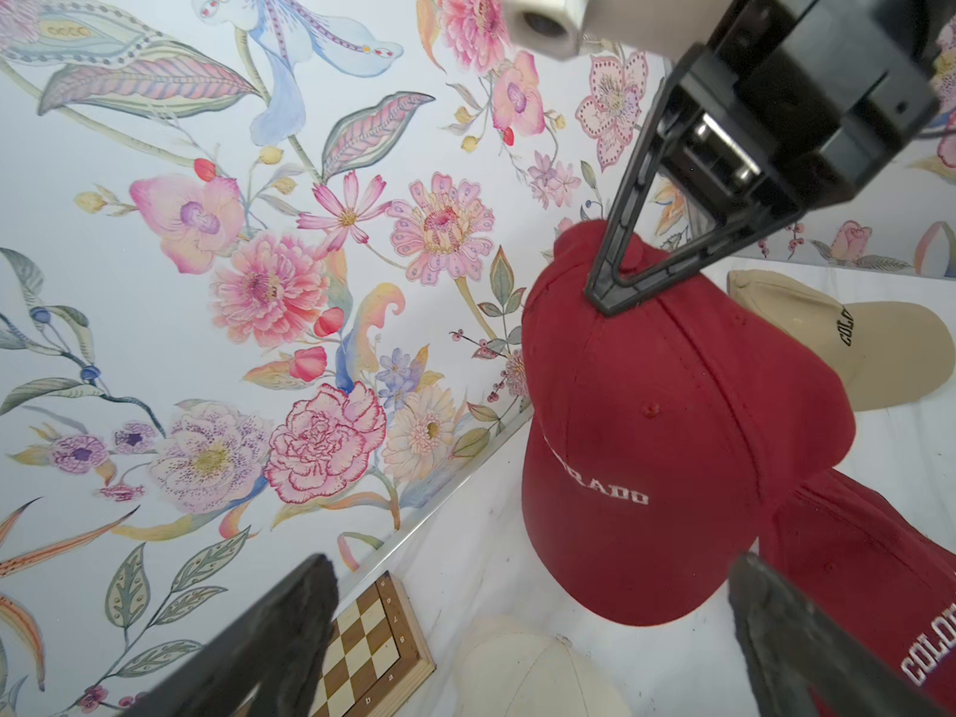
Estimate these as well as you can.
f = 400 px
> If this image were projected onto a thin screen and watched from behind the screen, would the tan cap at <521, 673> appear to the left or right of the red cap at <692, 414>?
right
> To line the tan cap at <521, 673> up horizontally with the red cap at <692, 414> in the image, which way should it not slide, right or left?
left
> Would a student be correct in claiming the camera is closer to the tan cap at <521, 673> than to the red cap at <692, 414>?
no
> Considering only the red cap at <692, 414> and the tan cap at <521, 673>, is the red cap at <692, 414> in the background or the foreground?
the foreground
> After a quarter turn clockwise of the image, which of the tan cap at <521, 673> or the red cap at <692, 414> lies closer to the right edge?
the red cap
